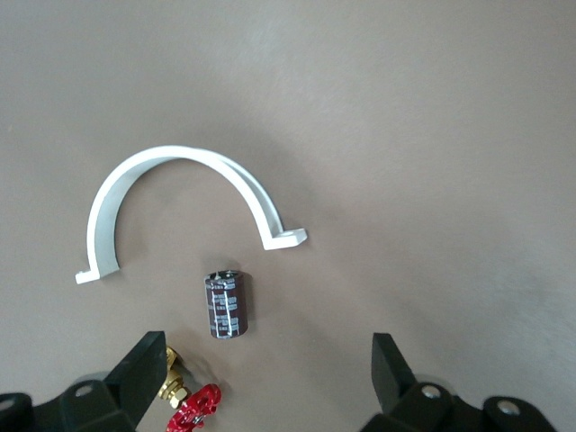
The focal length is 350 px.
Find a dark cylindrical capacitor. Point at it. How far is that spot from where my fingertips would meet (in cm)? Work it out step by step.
Where the fingertips would meet: pixel (268, 351), depth ~ 16.4 cm
Dark cylindrical capacitor: pixel (225, 285), depth ~ 26.1 cm
Ahead = object depth - fingertip depth = 26.1 - 16.4 = 9.7 cm
Right of the fingertips ~ -3.9 cm
Down from the fingertips ~ -1.3 cm
Straight-line distance = sqrt(ahead**2 + right**2 + down**2) = sqrt(9.7**2 + (-3.9)**2 + (-1.3)**2) = 10.5 cm
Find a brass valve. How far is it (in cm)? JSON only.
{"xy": [173, 391], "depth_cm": 28.9}
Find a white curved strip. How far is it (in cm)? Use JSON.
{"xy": [114, 188], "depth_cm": 28.1}
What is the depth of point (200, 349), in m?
0.304
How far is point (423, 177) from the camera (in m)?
0.242
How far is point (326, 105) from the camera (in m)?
0.250
